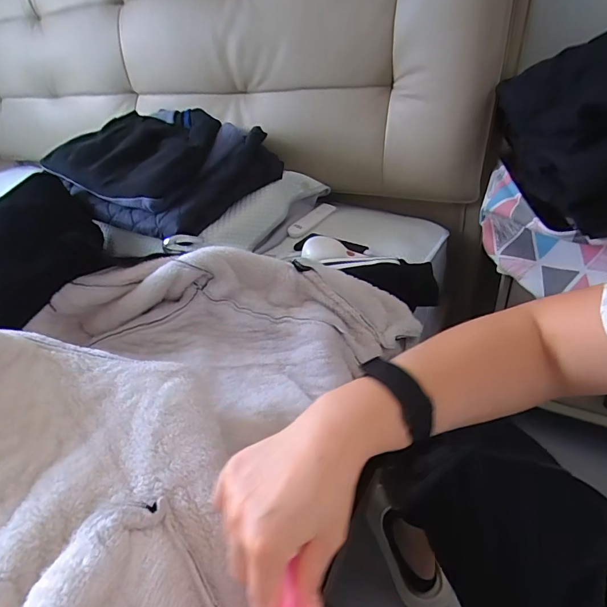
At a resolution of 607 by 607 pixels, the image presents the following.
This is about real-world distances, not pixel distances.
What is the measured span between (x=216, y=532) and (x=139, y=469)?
0.088 metres

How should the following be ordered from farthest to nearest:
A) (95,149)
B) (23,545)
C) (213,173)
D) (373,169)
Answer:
(373,169) → (95,149) → (213,173) → (23,545)

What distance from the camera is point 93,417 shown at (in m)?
0.413

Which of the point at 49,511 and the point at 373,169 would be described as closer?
the point at 49,511

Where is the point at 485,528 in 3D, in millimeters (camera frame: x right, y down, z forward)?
(198, 244, 442)

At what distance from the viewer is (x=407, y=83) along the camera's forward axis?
753mm

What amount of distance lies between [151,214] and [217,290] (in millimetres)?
311

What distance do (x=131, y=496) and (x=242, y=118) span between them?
1031 millimetres

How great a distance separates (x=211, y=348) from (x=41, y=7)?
4.654ft

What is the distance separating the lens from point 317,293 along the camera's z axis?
573 millimetres

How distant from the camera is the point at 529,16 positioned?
0.613 meters

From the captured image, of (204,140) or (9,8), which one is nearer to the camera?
(204,140)

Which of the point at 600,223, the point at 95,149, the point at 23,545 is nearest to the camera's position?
the point at 23,545

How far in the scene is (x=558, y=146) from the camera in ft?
1.868

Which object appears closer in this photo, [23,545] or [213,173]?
[23,545]

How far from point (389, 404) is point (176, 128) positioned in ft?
3.264

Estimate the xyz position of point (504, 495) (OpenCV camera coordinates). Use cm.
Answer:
(21.9, 20.9, 44.4)

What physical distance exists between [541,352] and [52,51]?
1.755 m

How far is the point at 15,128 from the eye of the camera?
5.362ft

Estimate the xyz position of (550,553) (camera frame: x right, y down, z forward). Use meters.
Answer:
(0.248, 0.252, 0.410)

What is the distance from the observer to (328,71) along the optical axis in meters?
0.790

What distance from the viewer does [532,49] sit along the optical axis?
659 millimetres

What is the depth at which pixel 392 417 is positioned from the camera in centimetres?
28.4
